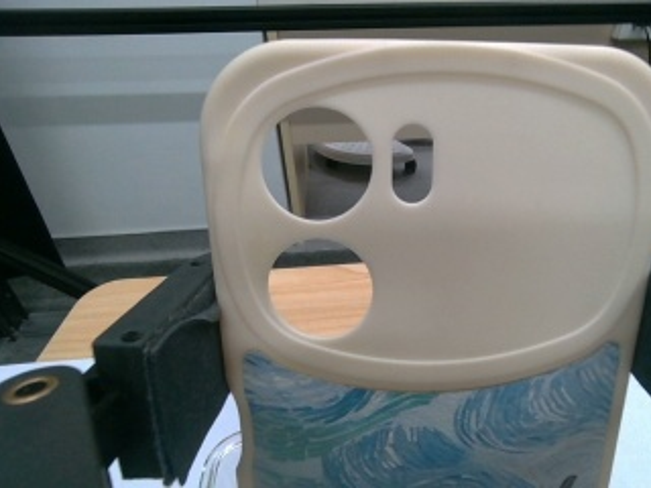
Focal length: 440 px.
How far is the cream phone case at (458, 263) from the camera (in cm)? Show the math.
Actual span ≈ 7.7 cm
Endpoints: (214, 263), (649, 263)
Apparent span = 649 - 214 = 435 px
Distance = focal length * actual span / apparent span = 440 * 7.7 / 435 = 7.8 cm
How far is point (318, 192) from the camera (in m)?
1.759
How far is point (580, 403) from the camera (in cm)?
8.4
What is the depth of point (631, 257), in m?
0.078
